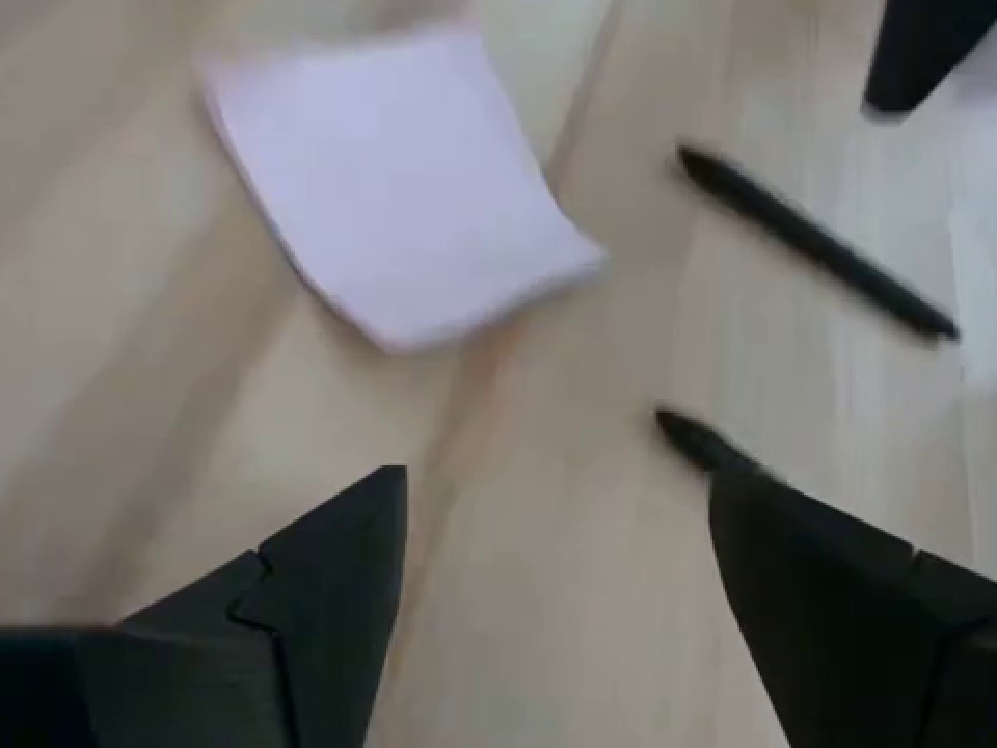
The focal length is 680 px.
### From the gripper's perspective, how far above or below its aim is the black pen at <711, 173>? Reply in plain English.
Moving 4.1 centimetres up aligns it.

### Horizontal alignment with the black pen at <711, 173> requires moving which way, left or right? Reply in plain English.
Right.

### How far is the black pen at <711, 173> beyond where the jaws currently end, along the gripper axis? Reply in plain English.
13.4 centimetres or so.

